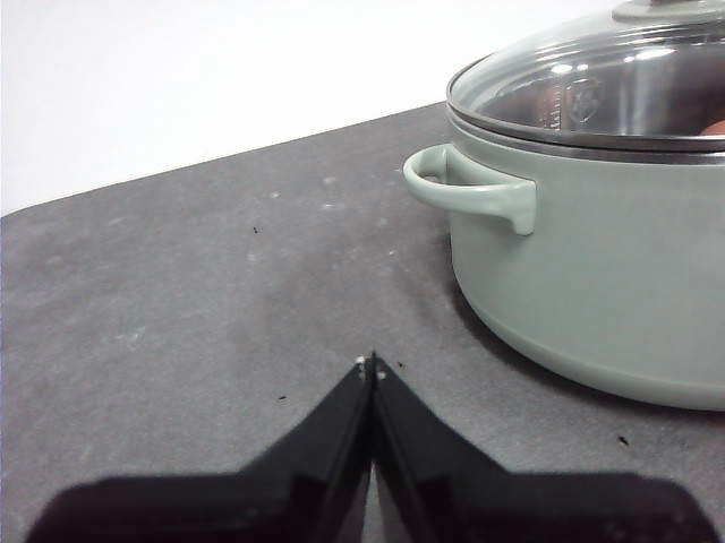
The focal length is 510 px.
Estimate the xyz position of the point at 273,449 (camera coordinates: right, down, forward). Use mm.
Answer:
(-16, 30, 87)

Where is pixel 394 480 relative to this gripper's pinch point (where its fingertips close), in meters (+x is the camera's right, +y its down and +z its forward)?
(0.004, 0.010, -0.042)

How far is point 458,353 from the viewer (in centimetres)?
31.2

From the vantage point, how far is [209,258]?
478 mm

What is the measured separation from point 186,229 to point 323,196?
14.9 centimetres

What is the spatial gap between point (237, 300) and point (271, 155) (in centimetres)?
36.1

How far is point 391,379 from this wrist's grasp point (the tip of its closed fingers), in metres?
0.018

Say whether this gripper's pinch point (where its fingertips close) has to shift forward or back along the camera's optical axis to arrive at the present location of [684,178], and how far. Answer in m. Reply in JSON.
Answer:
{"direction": "forward", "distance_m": 0.043}

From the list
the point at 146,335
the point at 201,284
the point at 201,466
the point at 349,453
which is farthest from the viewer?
the point at 201,284

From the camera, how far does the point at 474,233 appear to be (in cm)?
26.1

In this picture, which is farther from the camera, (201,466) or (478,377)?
(478,377)

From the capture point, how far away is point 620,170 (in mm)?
186

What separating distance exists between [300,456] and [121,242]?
0.527m

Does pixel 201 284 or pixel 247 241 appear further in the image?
pixel 247 241

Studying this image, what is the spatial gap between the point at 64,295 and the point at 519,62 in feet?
1.385

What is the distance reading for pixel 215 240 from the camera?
0.510 metres

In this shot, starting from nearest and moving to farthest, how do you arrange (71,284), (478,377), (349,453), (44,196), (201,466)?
1. (349,453)
2. (201,466)
3. (478,377)
4. (71,284)
5. (44,196)

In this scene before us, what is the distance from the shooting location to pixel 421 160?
0.260 metres

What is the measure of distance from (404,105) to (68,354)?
59.7cm

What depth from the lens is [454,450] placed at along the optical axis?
0.279 ft

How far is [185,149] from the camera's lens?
2.399 feet

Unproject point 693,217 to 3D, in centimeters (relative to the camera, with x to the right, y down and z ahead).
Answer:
(11.3, -1.9, 18.1)

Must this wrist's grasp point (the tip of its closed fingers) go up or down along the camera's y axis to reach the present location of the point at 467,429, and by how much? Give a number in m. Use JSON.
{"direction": "down", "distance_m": 0.054}

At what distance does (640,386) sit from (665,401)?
1.4 cm

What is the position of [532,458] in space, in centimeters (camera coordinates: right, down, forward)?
(7.6, 8.8, 24.3)

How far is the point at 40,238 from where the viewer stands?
59.5 centimetres

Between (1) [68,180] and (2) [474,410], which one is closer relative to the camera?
(2) [474,410]
